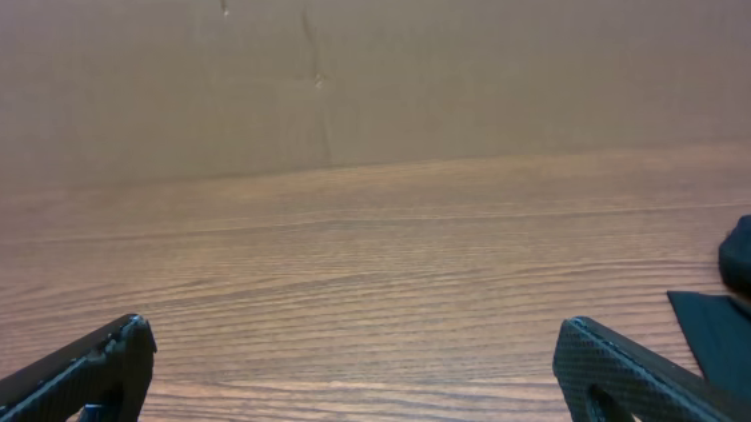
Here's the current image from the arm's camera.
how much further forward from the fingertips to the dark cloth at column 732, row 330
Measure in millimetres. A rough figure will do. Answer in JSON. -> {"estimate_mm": 158}
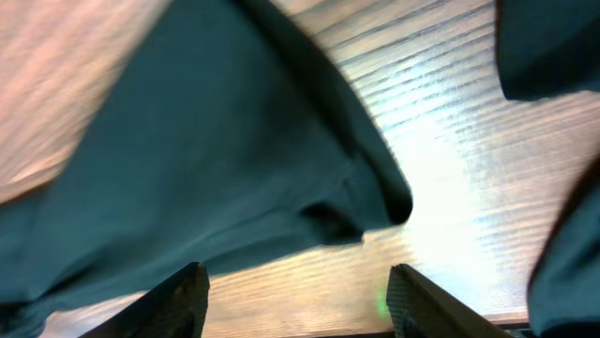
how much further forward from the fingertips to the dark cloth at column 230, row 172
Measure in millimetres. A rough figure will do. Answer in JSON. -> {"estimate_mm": 88}
